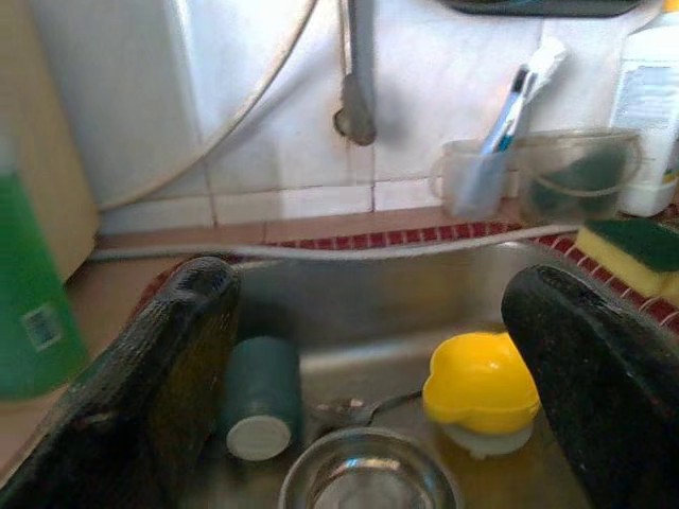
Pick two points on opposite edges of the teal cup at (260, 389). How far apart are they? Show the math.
Physical size ≈ 11.5 cm
Edge pixels: (260, 336), (260, 460)
Apparent size = 460 - 336 = 124 px
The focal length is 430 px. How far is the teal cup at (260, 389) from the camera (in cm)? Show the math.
Distance from the camera = focal length · physical size / apparent size = 430 · 11.5 / 124 = 39.9 cm
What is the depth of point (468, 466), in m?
0.39
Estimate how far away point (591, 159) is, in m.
0.41
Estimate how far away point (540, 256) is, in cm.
44.4
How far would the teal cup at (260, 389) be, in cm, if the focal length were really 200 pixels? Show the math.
Distance from the camera = focal length · physical size / apparent size = 200 · 11.5 / 124 = 18.5 cm
